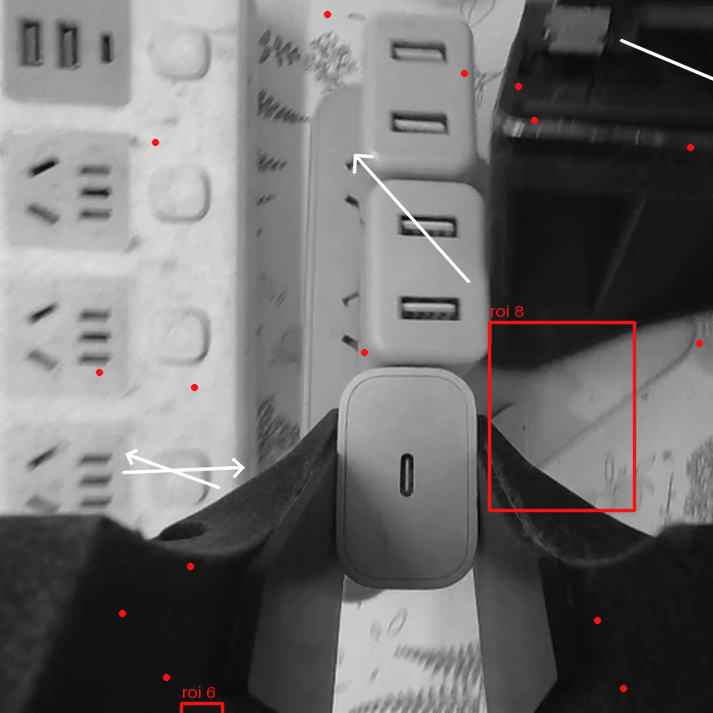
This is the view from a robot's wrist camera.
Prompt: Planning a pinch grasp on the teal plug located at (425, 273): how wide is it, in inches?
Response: The teal plug located at (425, 273) has a width of 1 inch.

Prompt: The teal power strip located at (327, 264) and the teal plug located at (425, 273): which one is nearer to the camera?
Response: In the depth comparison of the teal power strip located at (327, 264) and the teal plug located at (425, 273), the closer one is the teal plug.

